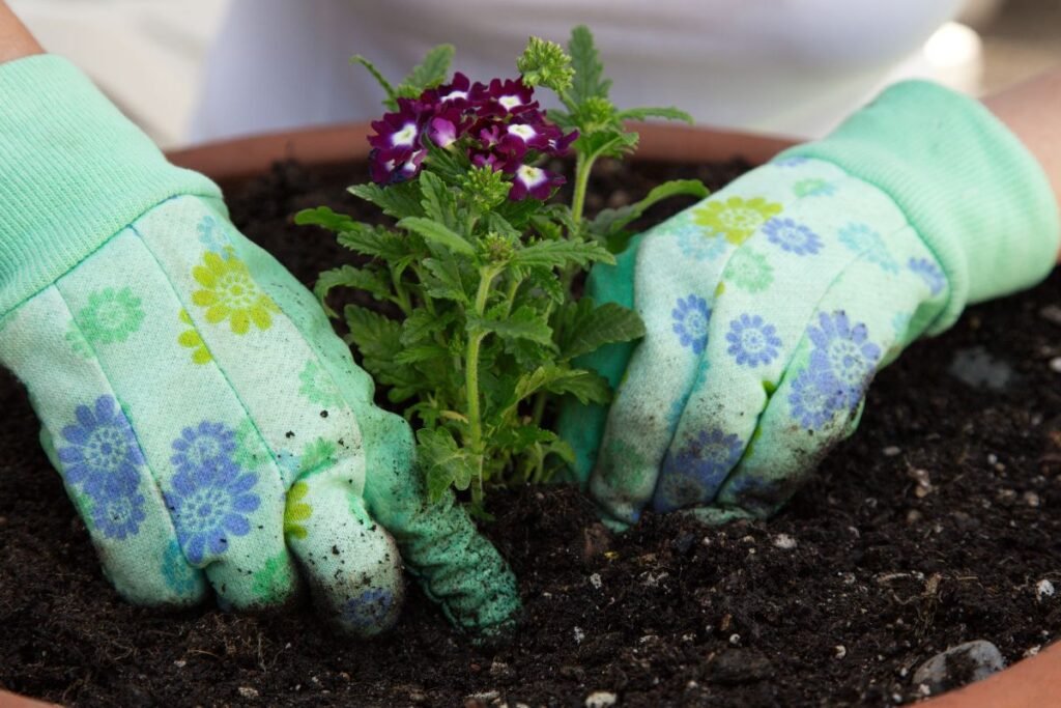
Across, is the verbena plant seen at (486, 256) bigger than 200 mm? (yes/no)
No
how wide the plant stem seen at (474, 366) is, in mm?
5
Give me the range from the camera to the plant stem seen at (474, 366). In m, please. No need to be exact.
0.65
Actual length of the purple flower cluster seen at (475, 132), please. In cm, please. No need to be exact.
7
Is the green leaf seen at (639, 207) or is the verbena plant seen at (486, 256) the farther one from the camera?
green leaf
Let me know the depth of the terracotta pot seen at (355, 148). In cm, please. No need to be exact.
87
